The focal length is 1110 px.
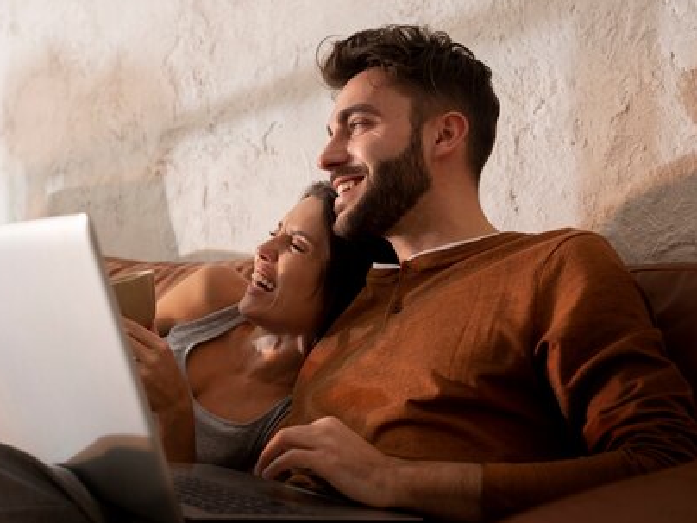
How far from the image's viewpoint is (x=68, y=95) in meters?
2.68

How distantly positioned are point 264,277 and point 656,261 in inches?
21.0

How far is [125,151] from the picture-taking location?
2.49m

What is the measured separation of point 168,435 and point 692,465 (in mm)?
777

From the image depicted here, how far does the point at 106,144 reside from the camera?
255cm

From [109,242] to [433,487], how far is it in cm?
165

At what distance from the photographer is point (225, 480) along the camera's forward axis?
47.0 inches

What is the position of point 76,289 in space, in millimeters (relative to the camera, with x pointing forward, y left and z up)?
(905, 224, -23)

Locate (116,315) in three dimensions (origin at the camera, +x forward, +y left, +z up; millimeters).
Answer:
(873, 185, -43)

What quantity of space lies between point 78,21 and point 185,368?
129cm

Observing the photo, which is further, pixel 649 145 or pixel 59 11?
pixel 59 11

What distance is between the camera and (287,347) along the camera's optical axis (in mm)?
1648

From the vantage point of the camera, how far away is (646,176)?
1.50m

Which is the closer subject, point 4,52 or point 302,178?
point 302,178

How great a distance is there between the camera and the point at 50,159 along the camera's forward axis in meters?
2.75

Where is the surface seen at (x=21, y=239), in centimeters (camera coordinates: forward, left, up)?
(97, 29, 2)

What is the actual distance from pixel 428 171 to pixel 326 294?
0.82ft

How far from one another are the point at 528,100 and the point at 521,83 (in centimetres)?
3

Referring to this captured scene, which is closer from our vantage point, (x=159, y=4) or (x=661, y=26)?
(x=661, y=26)

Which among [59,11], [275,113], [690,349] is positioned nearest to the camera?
[690,349]

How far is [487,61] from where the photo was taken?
5.63 ft

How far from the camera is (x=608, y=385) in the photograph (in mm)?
1128

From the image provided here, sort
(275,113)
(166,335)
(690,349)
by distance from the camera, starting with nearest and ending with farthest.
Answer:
(690,349) < (166,335) < (275,113)
